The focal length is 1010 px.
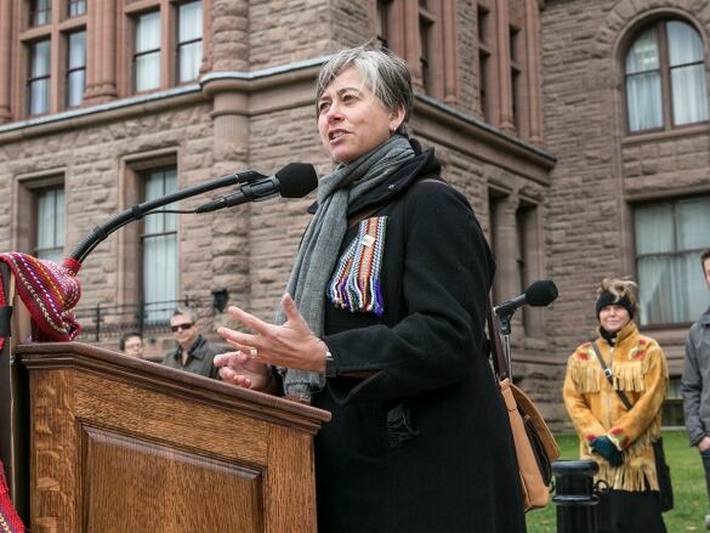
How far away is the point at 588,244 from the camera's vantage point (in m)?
22.9

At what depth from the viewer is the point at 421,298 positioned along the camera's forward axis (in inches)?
92.1

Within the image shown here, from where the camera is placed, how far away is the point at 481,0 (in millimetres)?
22327

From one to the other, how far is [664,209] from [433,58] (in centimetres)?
642

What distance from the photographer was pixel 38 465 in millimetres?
1846

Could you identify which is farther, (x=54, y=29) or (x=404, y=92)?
(x=54, y=29)

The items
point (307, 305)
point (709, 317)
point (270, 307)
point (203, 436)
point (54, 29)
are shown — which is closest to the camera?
point (203, 436)

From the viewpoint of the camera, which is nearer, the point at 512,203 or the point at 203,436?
the point at 203,436

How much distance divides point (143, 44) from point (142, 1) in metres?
0.84

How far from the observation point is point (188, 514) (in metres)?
2.00

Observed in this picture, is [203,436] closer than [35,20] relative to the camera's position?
Yes

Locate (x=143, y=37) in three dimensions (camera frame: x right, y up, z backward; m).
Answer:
(-4.28, 4.65, -20.63)

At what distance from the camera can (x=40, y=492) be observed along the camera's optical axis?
72.1 inches

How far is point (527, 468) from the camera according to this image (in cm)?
316

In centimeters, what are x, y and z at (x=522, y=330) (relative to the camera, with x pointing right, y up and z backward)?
(368, -142, -2204)

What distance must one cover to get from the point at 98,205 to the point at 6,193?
102 inches

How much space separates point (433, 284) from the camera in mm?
2350

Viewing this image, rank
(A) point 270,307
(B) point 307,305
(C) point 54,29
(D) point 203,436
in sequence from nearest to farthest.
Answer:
(D) point 203,436
(B) point 307,305
(A) point 270,307
(C) point 54,29

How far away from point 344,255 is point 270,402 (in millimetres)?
537

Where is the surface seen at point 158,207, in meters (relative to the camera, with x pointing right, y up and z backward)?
(-0.72, 0.22, -3.74)

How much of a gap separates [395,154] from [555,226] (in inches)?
829

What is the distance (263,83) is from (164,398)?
53.9ft

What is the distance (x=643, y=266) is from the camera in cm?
2263
